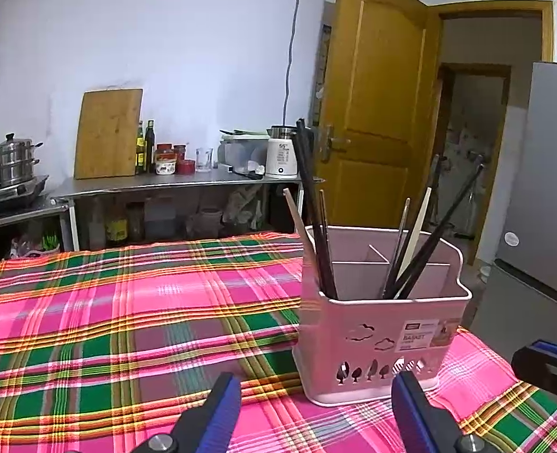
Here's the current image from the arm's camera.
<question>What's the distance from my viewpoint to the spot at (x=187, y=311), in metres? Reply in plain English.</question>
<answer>The camera sees the spot at (x=187, y=311) at a depth of 0.39 m.</answer>
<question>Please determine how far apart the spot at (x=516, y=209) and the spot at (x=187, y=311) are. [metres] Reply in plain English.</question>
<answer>Measured in 3D, the distance from the spot at (x=516, y=209) to the spot at (x=187, y=311) is 1.08 m.</answer>
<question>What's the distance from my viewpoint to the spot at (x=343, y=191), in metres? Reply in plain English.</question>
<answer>Measured from the camera, the spot at (x=343, y=191) is 1.73 m away.</answer>
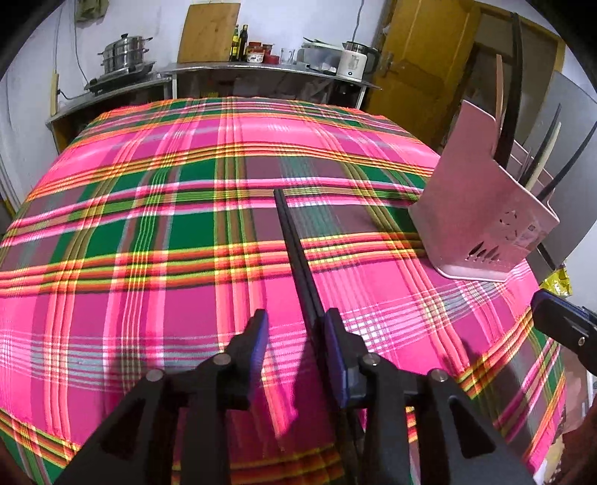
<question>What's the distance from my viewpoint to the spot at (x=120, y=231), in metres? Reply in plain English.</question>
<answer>The camera sees the spot at (x=120, y=231) at a depth of 0.14 m.</answer>
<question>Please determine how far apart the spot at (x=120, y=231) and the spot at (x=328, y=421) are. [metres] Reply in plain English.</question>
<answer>Measured in 3D, the distance from the spot at (x=120, y=231) to the spot at (x=328, y=421) is 0.20 m.</answer>
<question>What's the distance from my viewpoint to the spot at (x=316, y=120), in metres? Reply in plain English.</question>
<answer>Measured from the camera, the spot at (x=316, y=120) is 0.35 m away.</answer>
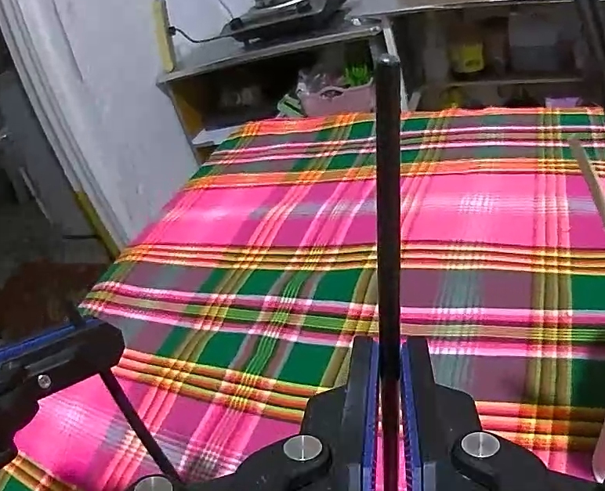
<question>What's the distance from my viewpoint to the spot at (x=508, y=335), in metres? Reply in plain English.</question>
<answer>The camera sees the spot at (x=508, y=335) at a depth of 0.30 m.</answer>
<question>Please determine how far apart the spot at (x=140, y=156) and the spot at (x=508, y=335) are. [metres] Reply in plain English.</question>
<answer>Measured in 3D, the distance from the spot at (x=140, y=156) to the spot at (x=508, y=335) is 1.37 m.</answer>
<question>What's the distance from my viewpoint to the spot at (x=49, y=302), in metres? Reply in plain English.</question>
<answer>Measured from the camera, the spot at (x=49, y=302) is 1.92 m away.</answer>
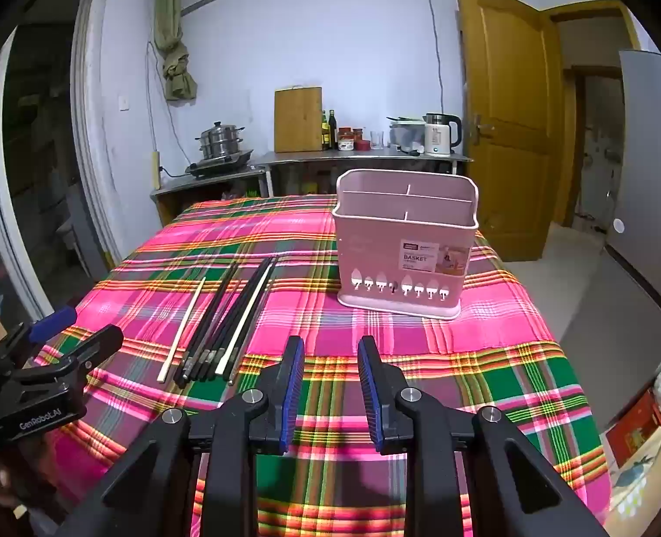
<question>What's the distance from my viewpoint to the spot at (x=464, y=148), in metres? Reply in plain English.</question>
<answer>The camera sees the spot at (x=464, y=148) at a depth of 1.32 m.</answer>
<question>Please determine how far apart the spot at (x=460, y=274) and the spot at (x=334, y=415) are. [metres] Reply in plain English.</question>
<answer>Measured in 3D, the distance from the spot at (x=460, y=274) to the spot at (x=334, y=415) is 0.18 m.</answer>
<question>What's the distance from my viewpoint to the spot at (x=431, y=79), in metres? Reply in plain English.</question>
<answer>Measured from the camera, the spot at (x=431, y=79) is 1.37 m away.</answer>
